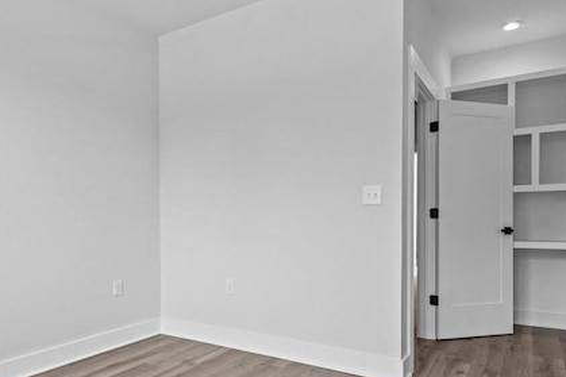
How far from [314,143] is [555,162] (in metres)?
2.40

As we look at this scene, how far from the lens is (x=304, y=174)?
2976mm

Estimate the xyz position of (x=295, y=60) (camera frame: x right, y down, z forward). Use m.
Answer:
(0.09, -0.91, 3.07)

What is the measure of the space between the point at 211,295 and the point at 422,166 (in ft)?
6.77

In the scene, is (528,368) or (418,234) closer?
(528,368)

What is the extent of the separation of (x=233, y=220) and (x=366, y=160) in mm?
1193

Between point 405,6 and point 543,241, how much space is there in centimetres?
247

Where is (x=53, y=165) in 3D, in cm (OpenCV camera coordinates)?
(-159, -15, 295)

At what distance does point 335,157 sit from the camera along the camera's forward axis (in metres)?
2.85

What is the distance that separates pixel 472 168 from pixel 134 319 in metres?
3.09

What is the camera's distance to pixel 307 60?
302 cm

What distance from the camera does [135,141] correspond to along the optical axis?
3575 millimetres

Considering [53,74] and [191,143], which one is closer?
[53,74]

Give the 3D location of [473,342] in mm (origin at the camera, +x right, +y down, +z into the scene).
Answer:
(1534, 1242, 3246)

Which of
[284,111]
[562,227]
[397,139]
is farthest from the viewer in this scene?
[562,227]

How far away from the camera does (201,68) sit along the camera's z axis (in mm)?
3577

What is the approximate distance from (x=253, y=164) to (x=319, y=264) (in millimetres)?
926

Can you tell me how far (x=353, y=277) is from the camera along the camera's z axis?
2.73 m

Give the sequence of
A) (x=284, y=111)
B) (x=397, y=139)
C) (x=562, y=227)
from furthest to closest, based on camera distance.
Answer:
(x=562, y=227), (x=284, y=111), (x=397, y=139)

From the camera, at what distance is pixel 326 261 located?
2.84 meters

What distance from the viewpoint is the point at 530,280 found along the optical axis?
12.4 ft

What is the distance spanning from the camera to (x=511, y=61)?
4202 millimetres
